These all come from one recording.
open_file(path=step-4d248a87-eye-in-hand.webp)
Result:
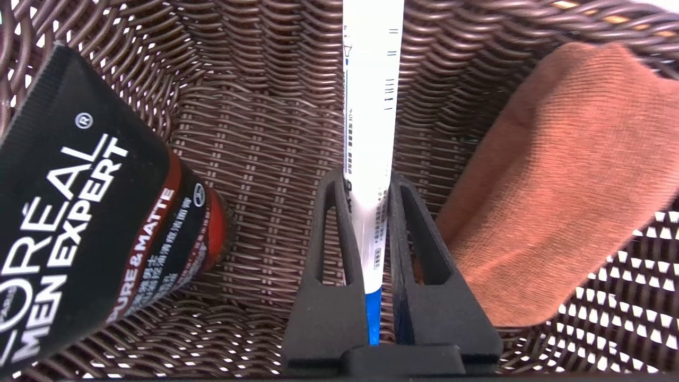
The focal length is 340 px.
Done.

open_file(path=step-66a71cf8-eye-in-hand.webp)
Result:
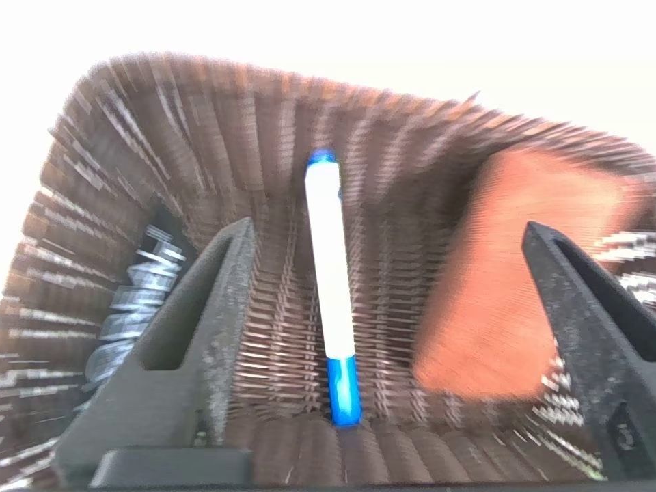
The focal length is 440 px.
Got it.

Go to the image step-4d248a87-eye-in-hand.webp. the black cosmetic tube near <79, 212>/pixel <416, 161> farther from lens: Pixel <416, 161>
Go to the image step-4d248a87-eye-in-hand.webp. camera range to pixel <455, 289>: 3.1 inches
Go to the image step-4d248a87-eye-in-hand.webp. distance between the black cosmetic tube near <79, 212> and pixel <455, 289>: 3.6 inches
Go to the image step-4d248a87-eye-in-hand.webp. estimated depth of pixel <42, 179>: 2.7 inches
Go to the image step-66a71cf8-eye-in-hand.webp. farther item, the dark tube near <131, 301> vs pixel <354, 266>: Pixel <354, 266>
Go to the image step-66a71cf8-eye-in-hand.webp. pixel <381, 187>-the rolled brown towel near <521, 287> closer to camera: The rolled brown towel near <521, 287>
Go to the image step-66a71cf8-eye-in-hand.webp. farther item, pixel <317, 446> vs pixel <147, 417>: Pixel <317, 446>
